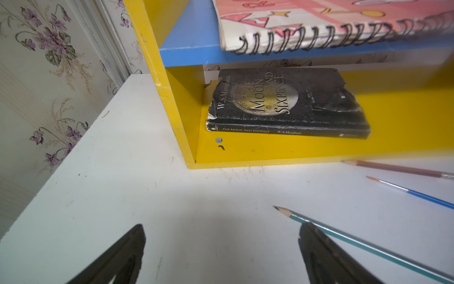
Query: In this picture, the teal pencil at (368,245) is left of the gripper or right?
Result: With the gripper as reference, the teal pencil at (368,245) sits to the right.
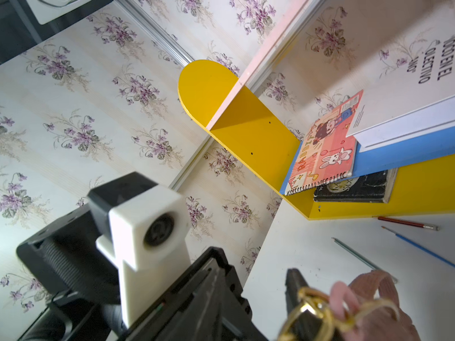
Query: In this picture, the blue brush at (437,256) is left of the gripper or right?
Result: With the gripper as reference, the blue brush at (437,256) sits to the right.
